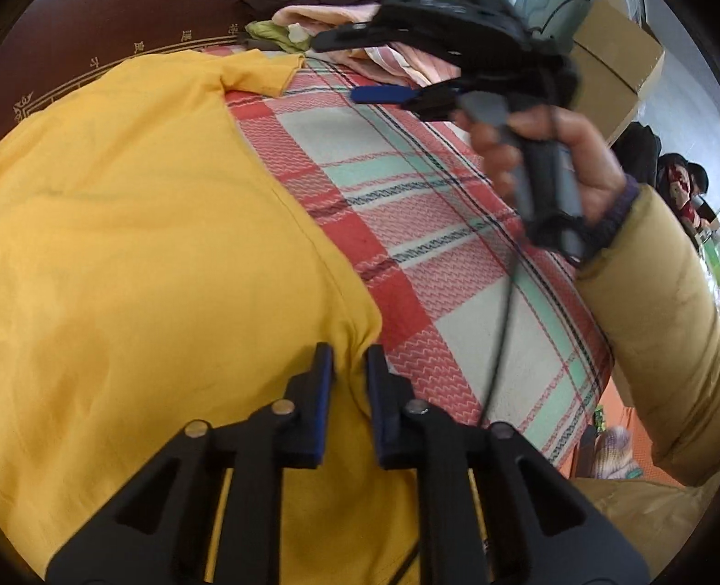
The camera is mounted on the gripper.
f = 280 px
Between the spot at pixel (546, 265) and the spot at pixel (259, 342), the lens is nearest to the spot at pixel (259, 342).
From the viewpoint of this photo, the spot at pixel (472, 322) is 16.9cm away.
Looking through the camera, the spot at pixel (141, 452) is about 8.3cm away.
